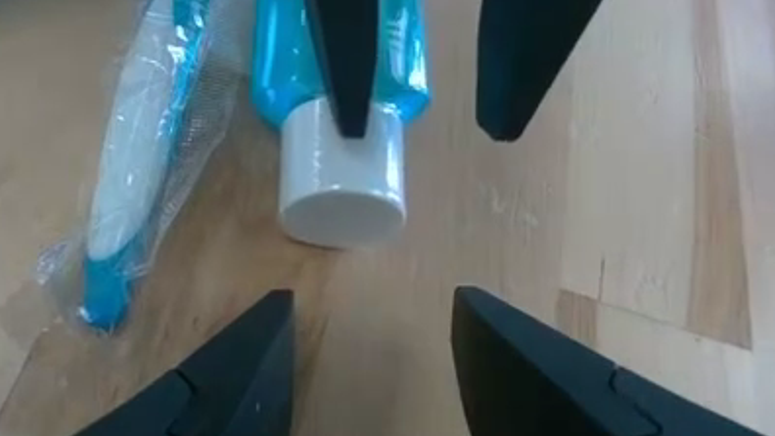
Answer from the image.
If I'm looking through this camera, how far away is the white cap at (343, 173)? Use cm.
~10.5 cm.
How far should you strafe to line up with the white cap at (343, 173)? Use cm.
0.7 cm left.
